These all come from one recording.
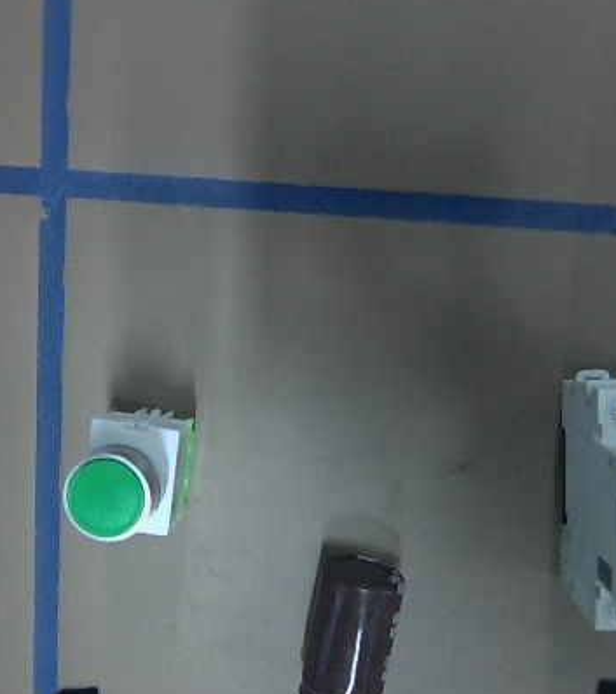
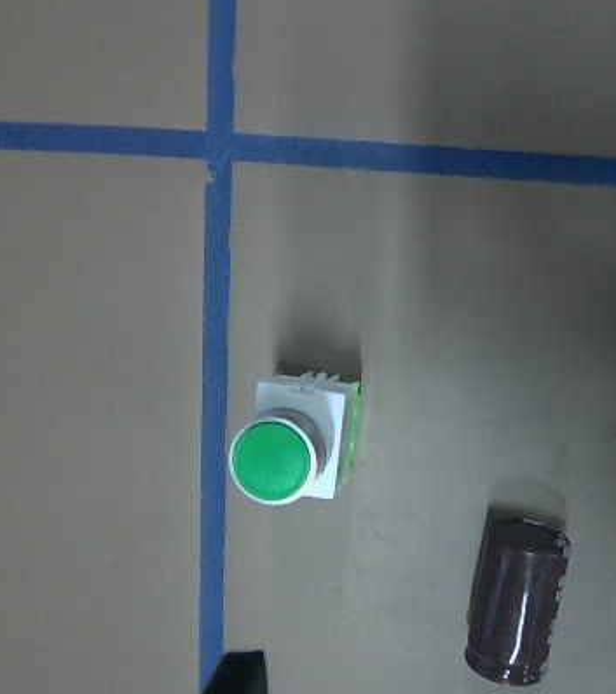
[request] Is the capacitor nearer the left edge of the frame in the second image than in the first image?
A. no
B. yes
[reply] A. no
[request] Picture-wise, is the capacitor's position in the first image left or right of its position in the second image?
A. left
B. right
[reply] A. left
